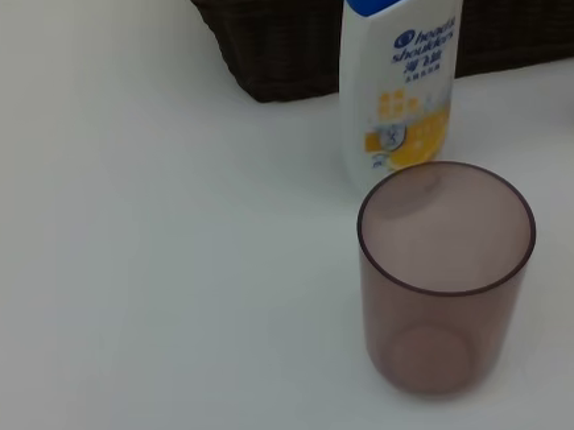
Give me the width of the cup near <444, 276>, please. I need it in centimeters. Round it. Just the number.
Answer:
7
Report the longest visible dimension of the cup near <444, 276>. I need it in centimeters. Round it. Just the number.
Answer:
11
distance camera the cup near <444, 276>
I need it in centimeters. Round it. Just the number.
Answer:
37
